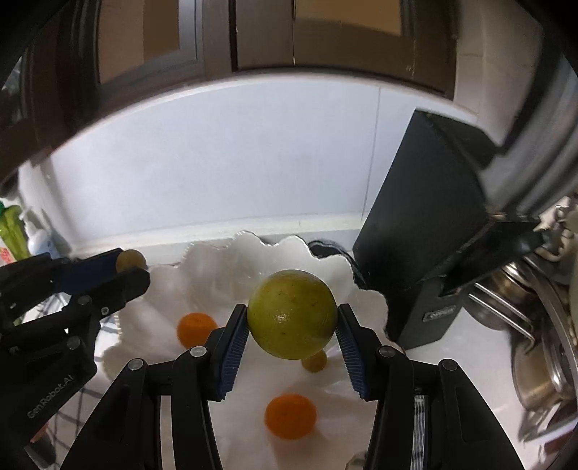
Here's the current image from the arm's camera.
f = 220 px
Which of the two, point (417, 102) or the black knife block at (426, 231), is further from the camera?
Point (417, 102).
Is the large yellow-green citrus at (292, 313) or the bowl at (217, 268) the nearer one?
The large yellow-green citrus.
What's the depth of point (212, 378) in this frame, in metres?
0.066 m.
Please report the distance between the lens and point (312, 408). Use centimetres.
15.2 cm.
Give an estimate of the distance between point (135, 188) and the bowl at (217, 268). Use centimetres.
17.1 cm.
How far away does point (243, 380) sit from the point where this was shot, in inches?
7.8 in.
